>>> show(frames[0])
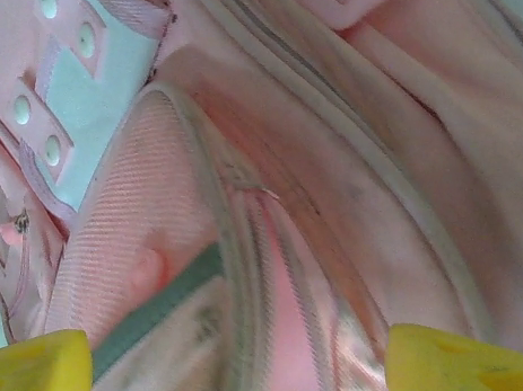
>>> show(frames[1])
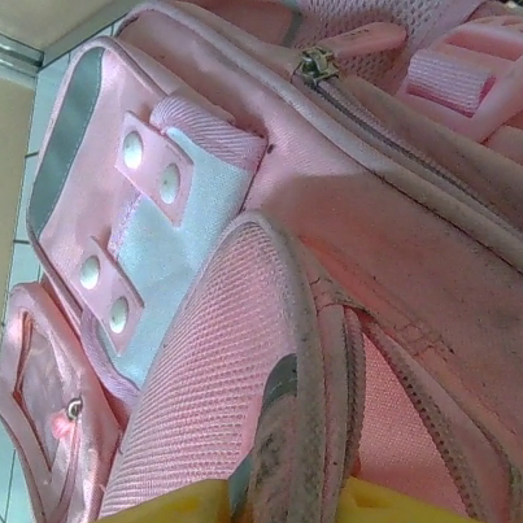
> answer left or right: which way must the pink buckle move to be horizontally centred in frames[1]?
left
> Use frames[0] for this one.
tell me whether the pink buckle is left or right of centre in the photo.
left
